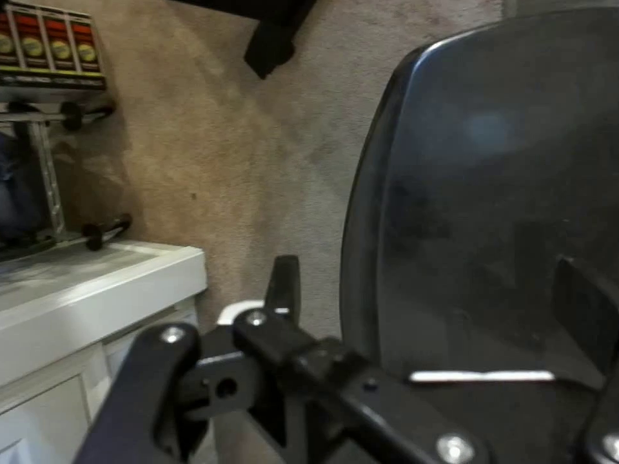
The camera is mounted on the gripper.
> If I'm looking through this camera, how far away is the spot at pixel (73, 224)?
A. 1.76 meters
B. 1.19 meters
A
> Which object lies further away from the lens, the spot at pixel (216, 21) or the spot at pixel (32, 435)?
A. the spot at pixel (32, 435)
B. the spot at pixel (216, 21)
B
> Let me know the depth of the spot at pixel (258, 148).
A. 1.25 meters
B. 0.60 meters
A
